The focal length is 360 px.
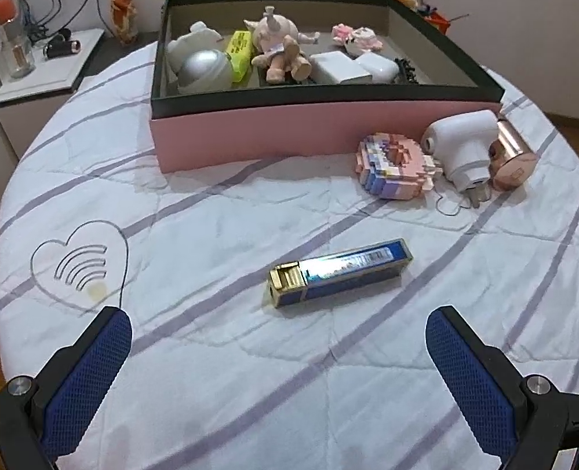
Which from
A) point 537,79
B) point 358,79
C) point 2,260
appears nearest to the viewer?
point 2,260

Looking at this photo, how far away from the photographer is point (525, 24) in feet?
3.883

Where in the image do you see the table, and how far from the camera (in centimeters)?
[226, 405], 15.3 centimeters

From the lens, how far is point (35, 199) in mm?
206

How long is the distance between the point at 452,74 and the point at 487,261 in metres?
0.202

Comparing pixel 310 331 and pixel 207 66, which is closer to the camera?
pixel 310 331

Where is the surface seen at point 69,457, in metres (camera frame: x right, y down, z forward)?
(-0.109, 0.117, 0.130)

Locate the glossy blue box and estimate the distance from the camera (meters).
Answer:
(339, 273), 0.185 meters

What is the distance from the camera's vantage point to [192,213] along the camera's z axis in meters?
0.217

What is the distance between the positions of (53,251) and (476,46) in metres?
1.706

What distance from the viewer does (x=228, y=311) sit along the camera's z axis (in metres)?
0.182

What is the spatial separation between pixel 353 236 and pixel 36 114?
40.46 inches

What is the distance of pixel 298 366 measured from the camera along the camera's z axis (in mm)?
169

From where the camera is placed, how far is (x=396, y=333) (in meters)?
0.184

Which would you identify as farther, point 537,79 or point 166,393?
point 537,79

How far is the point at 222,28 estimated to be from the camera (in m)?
0.362

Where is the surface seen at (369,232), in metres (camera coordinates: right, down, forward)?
(0.051, -0.001, 0.223)

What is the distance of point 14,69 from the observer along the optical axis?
2.450 ft
